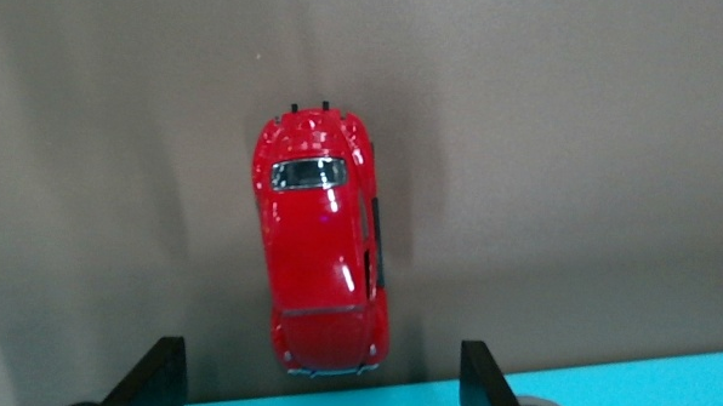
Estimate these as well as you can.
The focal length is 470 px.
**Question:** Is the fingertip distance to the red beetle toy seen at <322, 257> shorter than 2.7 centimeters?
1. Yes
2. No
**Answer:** 2.

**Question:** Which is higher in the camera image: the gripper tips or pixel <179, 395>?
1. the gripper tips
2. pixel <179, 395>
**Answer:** 1.

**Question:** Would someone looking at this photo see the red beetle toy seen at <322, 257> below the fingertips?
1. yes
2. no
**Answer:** 2.

